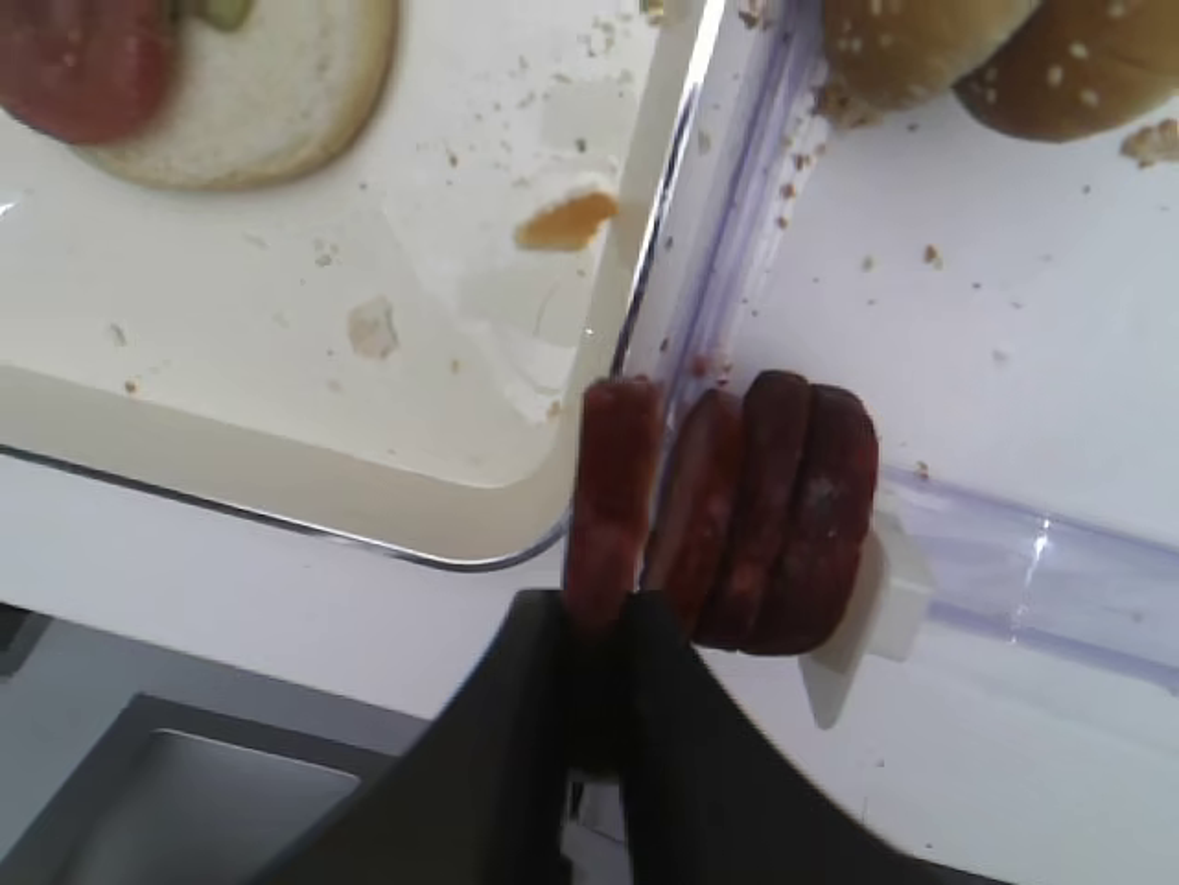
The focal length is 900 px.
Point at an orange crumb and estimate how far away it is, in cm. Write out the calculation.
Pixel: (566, 222)
Edge pixels: (524, 249), (617, 197)
Apparent size = √((617 - 524)² + (249 - 197)²) = 107 px
Real size ≈ 2.4 cm
Distance from the camera = focal length · real size / apparent size = 900 · 2.4 / 107 = 20.2 cm
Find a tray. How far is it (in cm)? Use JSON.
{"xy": [275, 434], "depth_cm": 22.3}
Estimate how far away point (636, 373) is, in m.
0.213
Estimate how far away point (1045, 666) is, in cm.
22.8
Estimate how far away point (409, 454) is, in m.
0.221
